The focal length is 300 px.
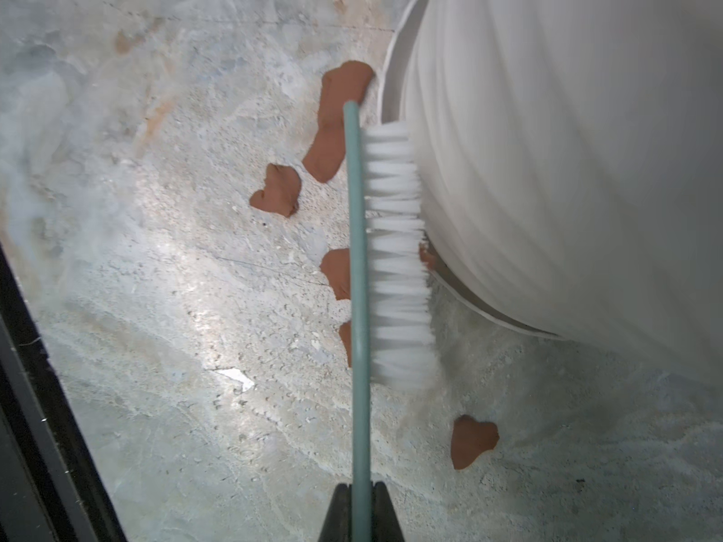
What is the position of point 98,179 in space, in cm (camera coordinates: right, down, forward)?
(-13.6, -4.4, 15.2)

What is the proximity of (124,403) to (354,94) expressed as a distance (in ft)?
0.67

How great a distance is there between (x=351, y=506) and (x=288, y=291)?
0.11m

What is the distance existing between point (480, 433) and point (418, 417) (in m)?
0.04

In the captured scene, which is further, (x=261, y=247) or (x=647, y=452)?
(x=647, y=452)

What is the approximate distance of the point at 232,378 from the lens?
17.2cm

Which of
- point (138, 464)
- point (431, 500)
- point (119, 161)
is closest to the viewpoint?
point (119, 161)

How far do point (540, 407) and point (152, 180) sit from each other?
0.26 m

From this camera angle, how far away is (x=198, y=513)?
18.3 centimetres

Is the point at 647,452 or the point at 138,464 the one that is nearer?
the point at 138,464

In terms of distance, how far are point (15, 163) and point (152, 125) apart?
7.1cm

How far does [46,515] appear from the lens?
0.17 meters

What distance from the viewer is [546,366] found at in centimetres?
19.6

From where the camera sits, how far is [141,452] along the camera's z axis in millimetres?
174

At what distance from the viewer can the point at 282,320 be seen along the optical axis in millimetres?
171

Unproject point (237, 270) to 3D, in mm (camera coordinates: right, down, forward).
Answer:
(-68, 0, 164)

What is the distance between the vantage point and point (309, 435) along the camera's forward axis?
0.18 m

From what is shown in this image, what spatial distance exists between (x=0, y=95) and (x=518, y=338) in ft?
1.00

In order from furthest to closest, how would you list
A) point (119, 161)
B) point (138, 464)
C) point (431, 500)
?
point (431, 500)
point (138, 464)
point (119, 161)

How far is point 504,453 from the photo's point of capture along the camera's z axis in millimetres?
204

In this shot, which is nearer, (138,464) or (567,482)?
(138,464)

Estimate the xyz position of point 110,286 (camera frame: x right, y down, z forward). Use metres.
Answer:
(-0.135, 0.008, 0.159)

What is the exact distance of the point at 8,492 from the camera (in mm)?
164
